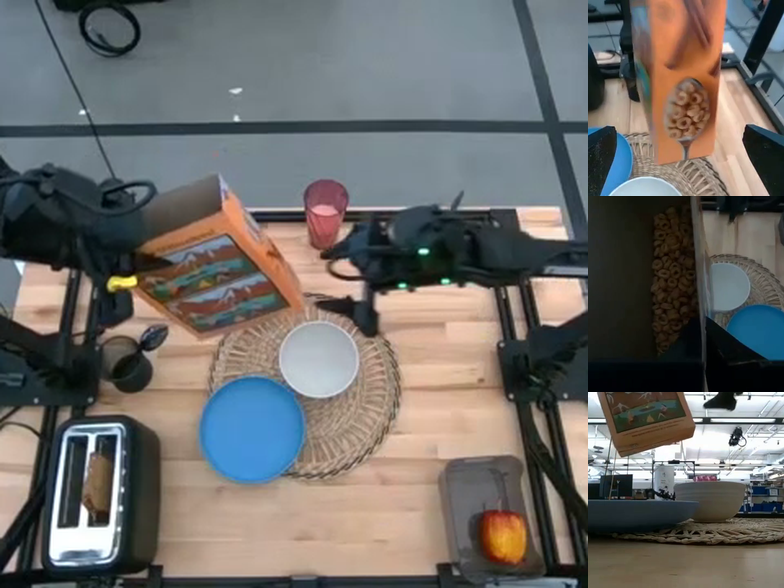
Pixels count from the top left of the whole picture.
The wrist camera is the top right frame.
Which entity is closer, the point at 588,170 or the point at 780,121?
the point at 588,170

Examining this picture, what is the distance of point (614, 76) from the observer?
60.9 centimetres

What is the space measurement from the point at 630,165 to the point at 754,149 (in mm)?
324

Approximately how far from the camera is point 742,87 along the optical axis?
24.73 inches

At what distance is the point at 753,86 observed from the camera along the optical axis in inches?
24.35

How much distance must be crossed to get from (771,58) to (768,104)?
2226 millimetres

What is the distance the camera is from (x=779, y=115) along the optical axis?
0.533 metres

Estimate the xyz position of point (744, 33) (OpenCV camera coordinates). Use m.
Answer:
(0.900, -1.015, 2.866)

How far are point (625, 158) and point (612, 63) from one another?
1.345ft

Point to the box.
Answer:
(680,71)

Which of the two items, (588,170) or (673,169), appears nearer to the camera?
(588,170)

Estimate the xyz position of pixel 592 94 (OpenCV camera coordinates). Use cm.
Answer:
(-25.5, -1.0, 45.2)

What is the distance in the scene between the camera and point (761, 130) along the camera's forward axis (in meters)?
0.100

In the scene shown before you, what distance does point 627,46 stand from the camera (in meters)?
0.526

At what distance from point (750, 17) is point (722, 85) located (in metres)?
3.264

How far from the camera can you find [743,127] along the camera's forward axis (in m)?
0.506

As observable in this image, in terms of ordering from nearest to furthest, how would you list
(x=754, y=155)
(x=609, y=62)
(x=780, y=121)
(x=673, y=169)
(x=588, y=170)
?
1. (x=588, y=170)
2. (x=754, y=155)
3. (x=673, y=169)
4. (x=780, y=121)
5. (x=609, y=62)

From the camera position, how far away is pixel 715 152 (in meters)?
0.444
